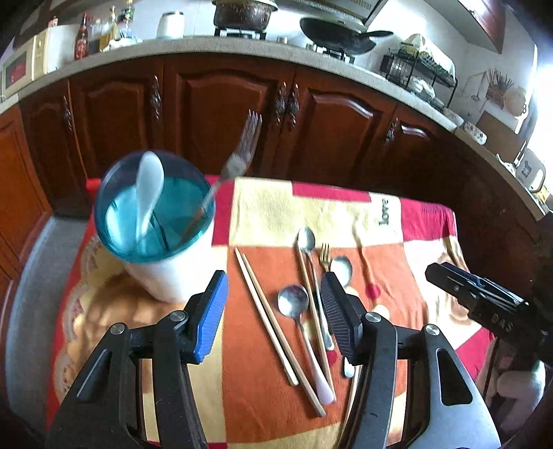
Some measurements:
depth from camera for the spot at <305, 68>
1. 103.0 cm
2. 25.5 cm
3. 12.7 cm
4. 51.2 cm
4. 51.2 cm
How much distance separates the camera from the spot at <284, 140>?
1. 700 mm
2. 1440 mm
1. 700 mm
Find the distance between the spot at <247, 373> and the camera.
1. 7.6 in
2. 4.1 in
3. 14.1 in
1. 7.6 in
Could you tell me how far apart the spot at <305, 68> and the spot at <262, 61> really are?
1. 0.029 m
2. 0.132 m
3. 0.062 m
2. 0.132 m
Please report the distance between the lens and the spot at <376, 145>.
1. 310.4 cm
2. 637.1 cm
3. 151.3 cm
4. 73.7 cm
4. 73.7 cm
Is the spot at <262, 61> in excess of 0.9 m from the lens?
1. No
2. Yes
1. No
